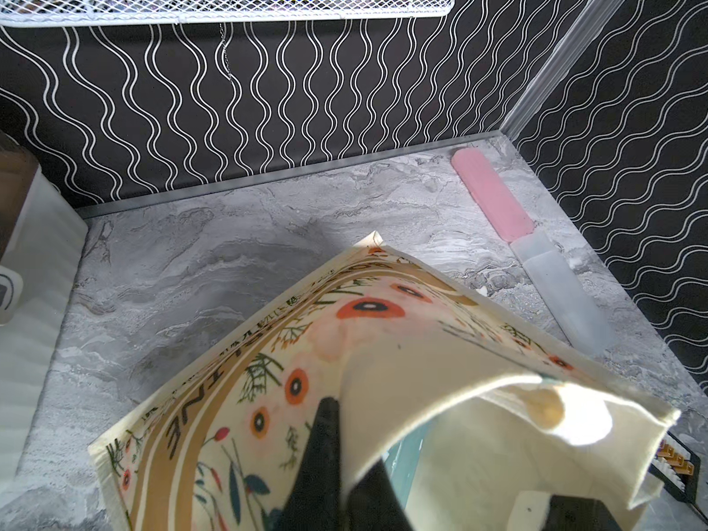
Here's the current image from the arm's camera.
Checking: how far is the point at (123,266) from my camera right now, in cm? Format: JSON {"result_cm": 42.5}
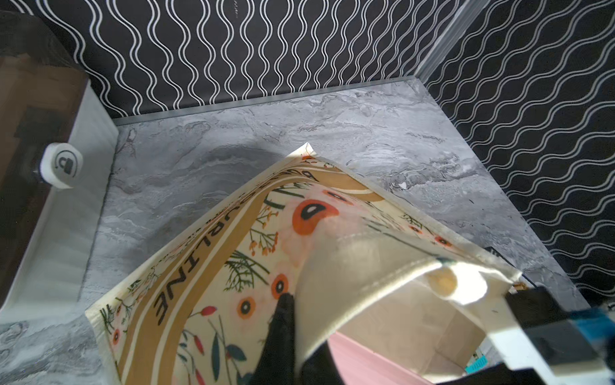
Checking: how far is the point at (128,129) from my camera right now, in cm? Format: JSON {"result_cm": 44.6}
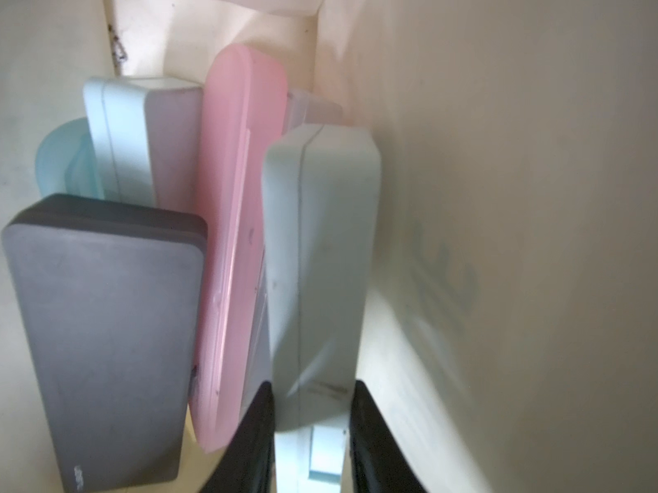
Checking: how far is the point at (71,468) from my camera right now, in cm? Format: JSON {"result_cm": 13.7}
